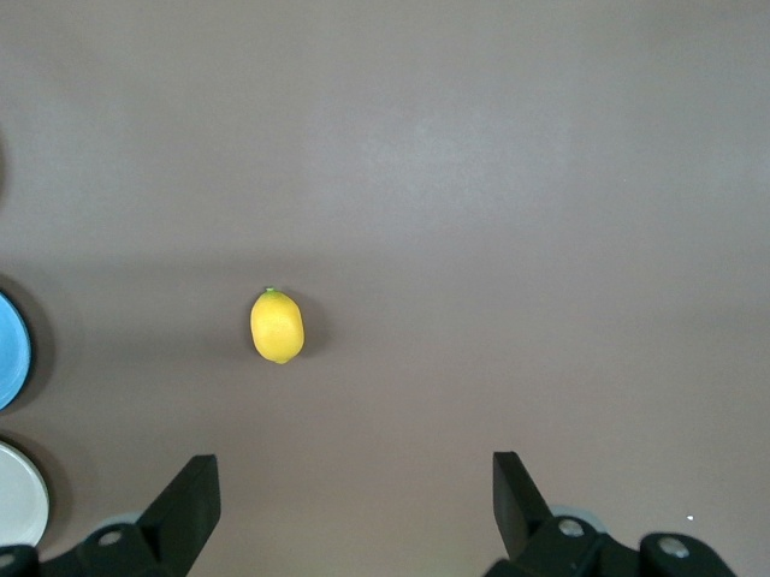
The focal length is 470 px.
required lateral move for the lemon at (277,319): left
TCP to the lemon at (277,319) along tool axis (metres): 0.379
